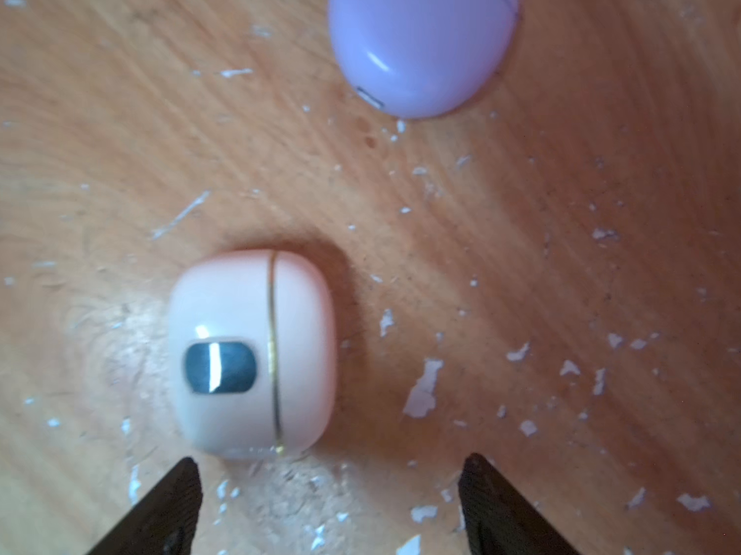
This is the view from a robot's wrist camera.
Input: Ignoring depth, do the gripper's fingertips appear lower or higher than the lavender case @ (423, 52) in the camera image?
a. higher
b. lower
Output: b
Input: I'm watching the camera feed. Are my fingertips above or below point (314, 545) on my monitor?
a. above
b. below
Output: a
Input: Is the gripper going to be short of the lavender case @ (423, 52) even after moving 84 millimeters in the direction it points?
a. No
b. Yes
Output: a
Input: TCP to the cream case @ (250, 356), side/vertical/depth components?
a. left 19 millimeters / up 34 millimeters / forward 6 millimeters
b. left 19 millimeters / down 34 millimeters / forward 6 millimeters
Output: a
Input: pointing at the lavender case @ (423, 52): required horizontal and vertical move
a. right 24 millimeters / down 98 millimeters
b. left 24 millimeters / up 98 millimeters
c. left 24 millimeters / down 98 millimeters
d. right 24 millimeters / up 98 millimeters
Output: d
